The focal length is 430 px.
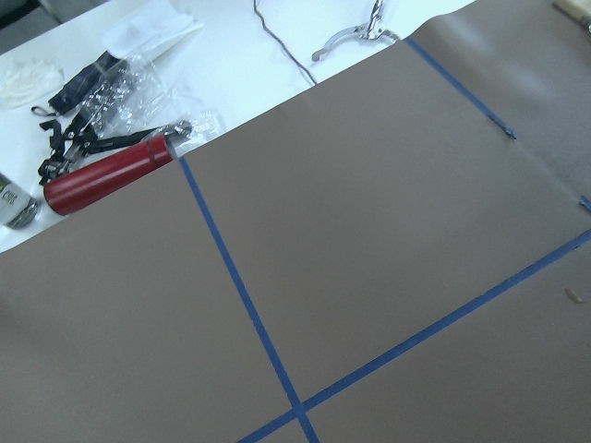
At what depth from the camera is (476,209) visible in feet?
1.71

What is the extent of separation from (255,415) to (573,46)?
2.155 ft

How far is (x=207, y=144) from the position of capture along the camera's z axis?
2.138ft

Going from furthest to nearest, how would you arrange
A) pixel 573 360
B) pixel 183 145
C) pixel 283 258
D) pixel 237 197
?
pixel 183 145, pixel 237 197, pixel 283 258, pixel 573 360

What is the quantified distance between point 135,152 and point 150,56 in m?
0.31

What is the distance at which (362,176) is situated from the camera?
0.57m

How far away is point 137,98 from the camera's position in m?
0.84

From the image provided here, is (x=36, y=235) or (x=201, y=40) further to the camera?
(x=201, y=40)

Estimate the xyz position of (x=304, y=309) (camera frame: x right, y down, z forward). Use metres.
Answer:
(0.010, 0.100, 0.501)

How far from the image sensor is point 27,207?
0.75 meters

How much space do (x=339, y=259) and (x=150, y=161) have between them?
380 millimetres

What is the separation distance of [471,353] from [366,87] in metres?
0.41

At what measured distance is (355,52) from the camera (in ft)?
2.75

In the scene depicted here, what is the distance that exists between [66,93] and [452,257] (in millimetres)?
795

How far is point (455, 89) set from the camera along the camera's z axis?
0.62m

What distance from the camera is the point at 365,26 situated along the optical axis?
847 mm

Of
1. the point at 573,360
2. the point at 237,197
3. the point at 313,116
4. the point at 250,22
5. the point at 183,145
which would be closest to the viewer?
the point at 573,360

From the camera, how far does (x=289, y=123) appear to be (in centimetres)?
64.3

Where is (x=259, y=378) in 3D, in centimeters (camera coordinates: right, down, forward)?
(-4.0, 17.1, 47.3)

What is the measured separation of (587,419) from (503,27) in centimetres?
55.1

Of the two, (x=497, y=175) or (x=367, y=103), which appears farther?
(x=367, y=103)

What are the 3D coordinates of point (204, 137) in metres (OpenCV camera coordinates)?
(-0.171, -0.162, 0.802)

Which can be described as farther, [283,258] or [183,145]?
[183,145]
